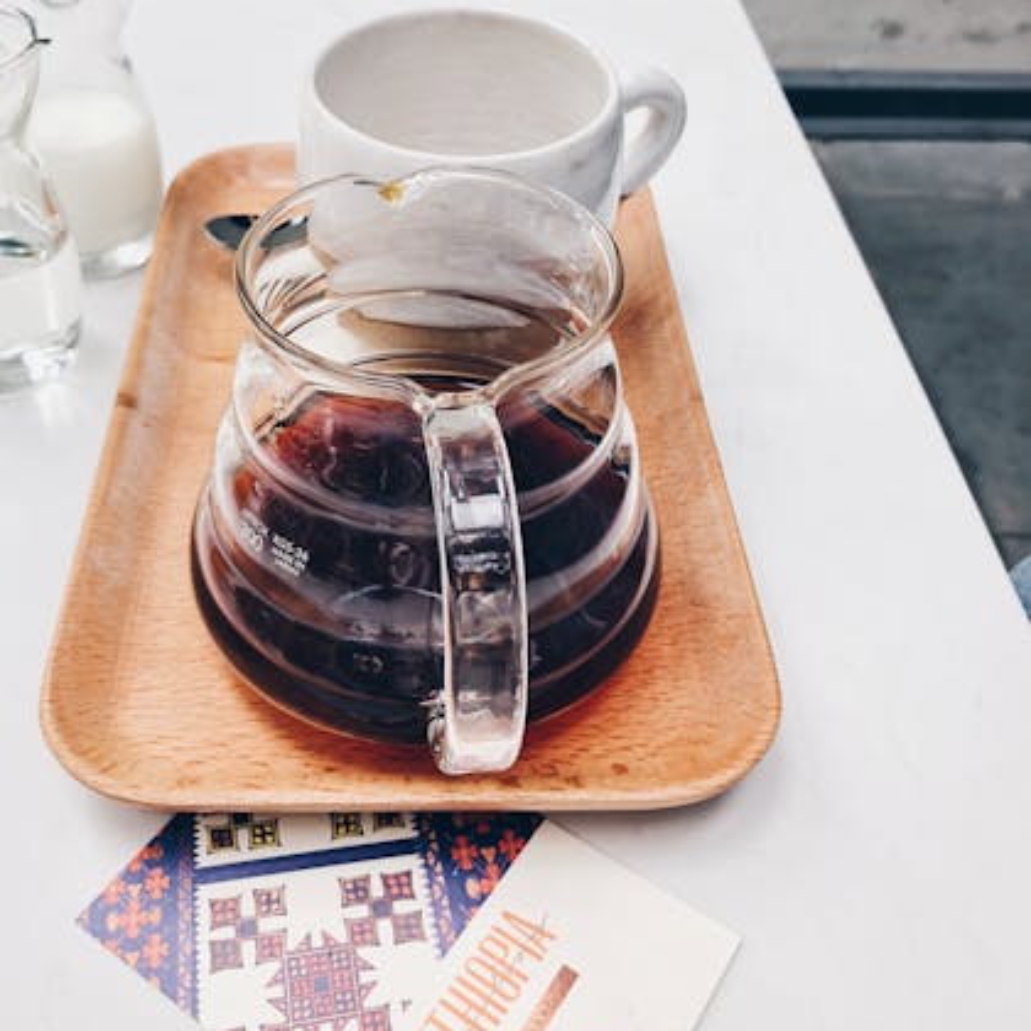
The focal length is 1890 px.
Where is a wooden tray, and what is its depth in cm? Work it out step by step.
Location: (271, 757)
Edge pixels: (87, 529), (772, 661)
Size in pixels = sqrt((772 - 87)^2 + (661 - 529)^2) = 698 px
Real size ≈ 18.3 cm
Distance from the camera = focal length * real size / size in pixels = 1890 * 18.3 / 698 = 49.6 cm
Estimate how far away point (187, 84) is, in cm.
76.7
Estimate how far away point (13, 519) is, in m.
0.547
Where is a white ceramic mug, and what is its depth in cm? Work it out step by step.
Location: (484, 106)
Edge pixels: (308, 92), (681, 126)
Size in pixels = sqrt((681 - 308)^2 + (126 - 92)^2) = 375 px
Real size ≈ 11.4 cm
Distance from the camera = focal length * real size / size in pixels = 1890 * 11.4 / 375 = 57.5 cm
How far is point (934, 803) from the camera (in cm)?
47.4
